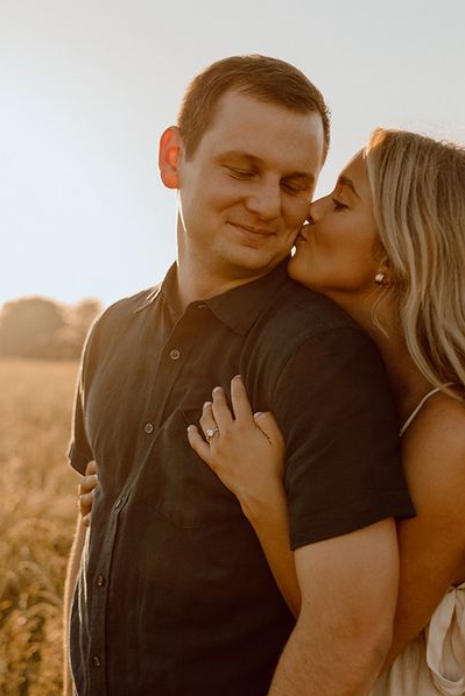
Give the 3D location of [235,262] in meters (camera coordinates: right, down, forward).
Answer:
(0.01, -0.18, 2.08)

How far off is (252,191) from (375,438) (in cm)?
67

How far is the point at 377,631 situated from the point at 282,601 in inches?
10.7

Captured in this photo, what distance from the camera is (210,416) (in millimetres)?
1899

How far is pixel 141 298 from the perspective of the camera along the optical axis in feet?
8.19

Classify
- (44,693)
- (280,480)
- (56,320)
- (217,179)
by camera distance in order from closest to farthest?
1. (280,480)
2. (217,179)
3. (44,693)
4. (56,320)

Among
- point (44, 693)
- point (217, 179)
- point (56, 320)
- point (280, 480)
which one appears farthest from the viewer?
point (56, 320)

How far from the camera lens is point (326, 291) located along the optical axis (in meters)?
2.06

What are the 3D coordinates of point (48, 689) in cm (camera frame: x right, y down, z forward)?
(-68, 126, 346)

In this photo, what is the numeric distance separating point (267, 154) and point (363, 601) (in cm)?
97

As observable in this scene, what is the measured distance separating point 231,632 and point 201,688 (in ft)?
0.43

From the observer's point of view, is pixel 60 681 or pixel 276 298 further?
pixel 60 681

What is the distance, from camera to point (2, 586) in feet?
14.9

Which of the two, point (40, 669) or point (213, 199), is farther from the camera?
point (40, 669)

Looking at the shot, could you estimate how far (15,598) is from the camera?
15.7 ft

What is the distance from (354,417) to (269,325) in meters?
0.31

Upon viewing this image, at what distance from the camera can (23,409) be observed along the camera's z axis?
15.6 metres

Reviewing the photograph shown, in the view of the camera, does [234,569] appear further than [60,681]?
No

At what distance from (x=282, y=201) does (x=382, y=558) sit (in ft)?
2.71

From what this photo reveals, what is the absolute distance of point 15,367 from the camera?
37.5 metres

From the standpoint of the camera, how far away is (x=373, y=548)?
5.41ft

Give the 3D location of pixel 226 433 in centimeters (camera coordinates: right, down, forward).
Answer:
(-1, 16, 182)

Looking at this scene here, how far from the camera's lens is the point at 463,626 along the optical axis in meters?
1.82
